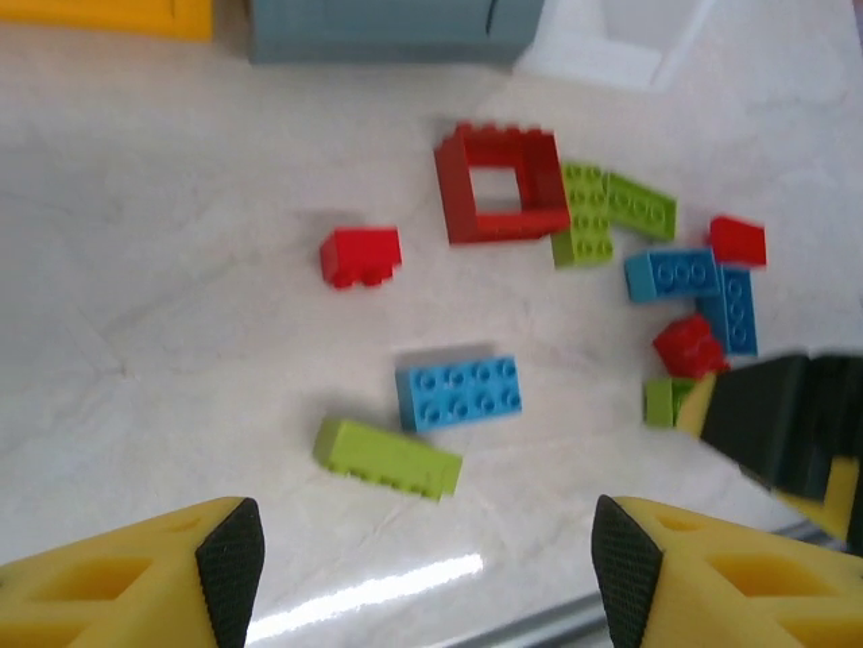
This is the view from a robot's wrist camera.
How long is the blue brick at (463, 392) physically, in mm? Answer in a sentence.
Lengthwise, the blue brick at (463, 392) comes in at around 66 mm.

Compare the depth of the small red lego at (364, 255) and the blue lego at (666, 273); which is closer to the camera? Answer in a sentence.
Of the small red lego at (364, 255) and the blue lego at (666, 273), the camera is closer to the small red lego.

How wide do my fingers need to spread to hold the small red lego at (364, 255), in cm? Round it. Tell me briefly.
The small red lego at (364, 255) measures 3 cm across.

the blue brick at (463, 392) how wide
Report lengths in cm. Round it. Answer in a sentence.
From the image, the width of the blue brick at (463, 392) is estimated at 3 cm.

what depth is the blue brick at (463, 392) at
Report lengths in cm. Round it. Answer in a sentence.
In camera coordinates, the blue brick at (463, 392) has a depth of 27 cm.

